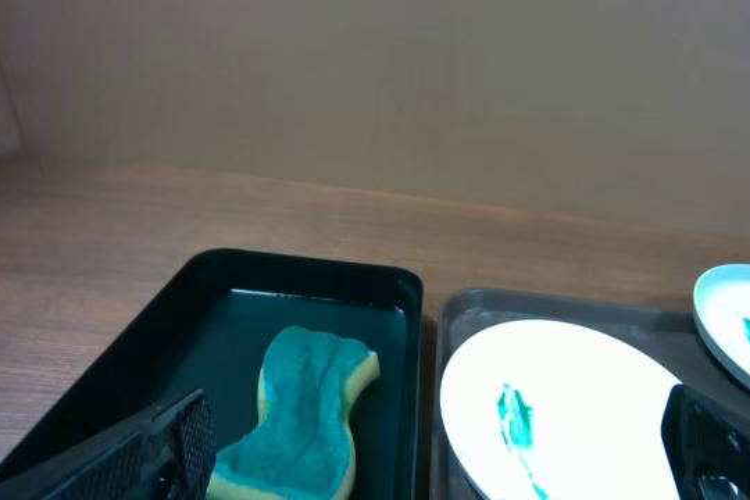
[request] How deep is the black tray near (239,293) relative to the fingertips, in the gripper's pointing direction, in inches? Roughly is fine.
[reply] 10 in
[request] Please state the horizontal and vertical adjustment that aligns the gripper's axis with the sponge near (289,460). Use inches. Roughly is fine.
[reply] left by 3 in, down by 5 in
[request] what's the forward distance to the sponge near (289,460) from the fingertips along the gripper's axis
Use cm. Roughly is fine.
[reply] 9 cm
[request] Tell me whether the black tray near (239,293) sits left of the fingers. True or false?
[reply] true
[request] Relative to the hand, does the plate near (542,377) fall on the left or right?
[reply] right
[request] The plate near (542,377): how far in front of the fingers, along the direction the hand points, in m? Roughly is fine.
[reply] 0.19 m
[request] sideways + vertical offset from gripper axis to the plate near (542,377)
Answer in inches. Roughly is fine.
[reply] right by 3 in, down by 6 in
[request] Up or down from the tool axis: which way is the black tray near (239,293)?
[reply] down
